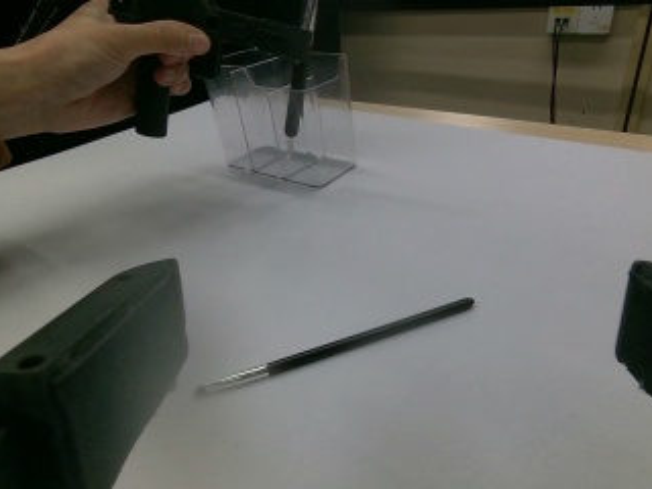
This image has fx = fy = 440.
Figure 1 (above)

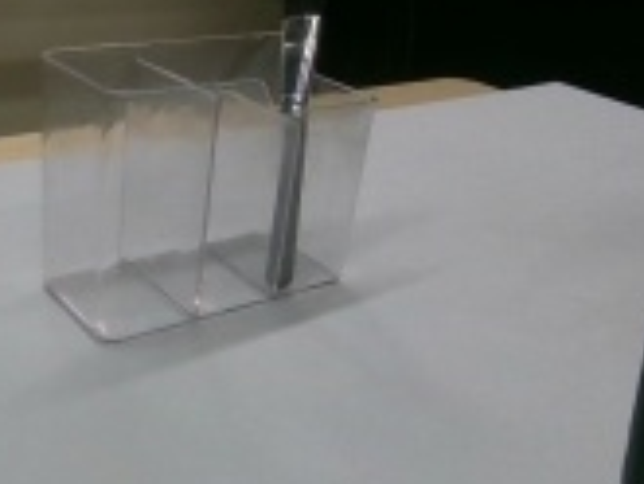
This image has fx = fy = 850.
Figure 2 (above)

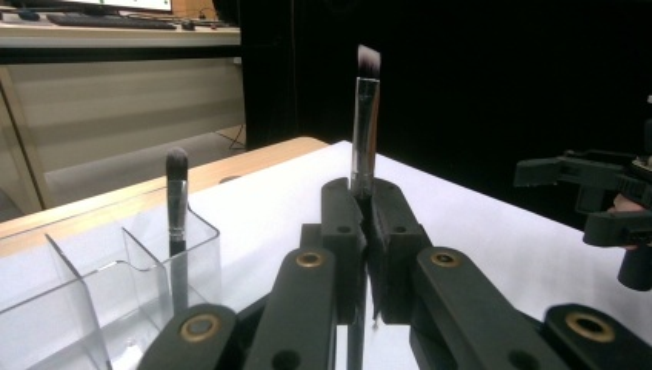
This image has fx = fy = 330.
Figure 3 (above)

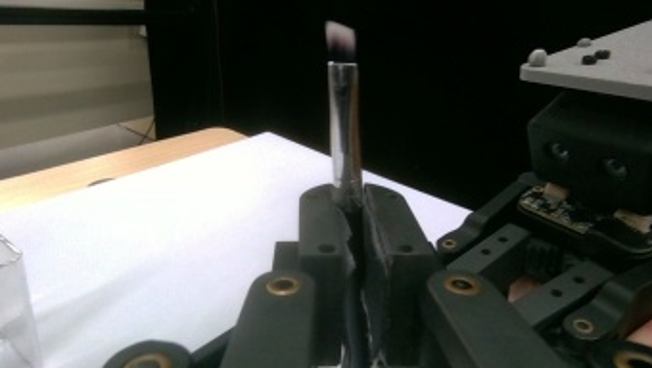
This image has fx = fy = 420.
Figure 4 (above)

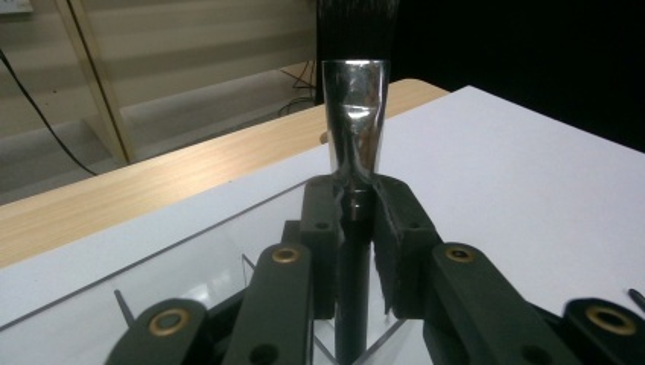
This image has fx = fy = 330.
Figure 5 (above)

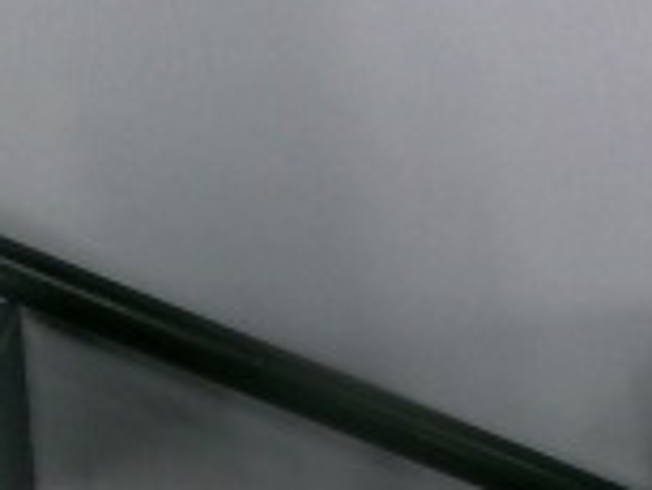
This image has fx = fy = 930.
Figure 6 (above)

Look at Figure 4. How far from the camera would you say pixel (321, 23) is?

around 1138 mm

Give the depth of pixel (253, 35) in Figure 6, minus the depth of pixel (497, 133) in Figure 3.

-863 mm

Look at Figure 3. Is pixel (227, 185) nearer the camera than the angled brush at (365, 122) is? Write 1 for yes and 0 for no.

0

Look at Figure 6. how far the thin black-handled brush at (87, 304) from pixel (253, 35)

around 32 mm

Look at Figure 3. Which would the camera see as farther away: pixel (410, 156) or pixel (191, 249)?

pixel (410, 156)

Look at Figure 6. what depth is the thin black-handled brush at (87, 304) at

around 94 mm

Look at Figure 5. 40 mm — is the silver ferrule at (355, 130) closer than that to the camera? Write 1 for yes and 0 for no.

0

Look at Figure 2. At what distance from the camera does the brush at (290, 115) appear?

around 331 mm

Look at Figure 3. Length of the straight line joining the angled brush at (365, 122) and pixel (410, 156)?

around 1117 mm

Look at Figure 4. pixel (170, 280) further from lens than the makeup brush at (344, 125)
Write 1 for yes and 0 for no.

1

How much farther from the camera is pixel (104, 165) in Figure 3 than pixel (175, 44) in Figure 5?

420 mm

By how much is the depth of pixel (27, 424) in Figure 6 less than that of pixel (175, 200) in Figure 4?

324 mm

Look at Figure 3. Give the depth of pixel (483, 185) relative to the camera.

around 1024 mm

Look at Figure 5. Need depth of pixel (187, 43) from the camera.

around 1260 mm

